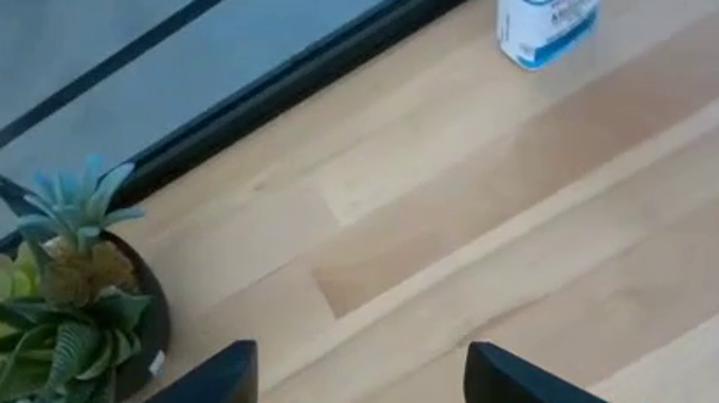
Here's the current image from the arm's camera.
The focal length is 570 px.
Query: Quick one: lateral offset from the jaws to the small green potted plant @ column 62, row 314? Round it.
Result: Around 12 cm to the left.
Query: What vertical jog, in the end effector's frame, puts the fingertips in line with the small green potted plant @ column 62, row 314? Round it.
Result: Go 5 cm down.
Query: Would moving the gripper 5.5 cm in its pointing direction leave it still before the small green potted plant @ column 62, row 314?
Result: yes
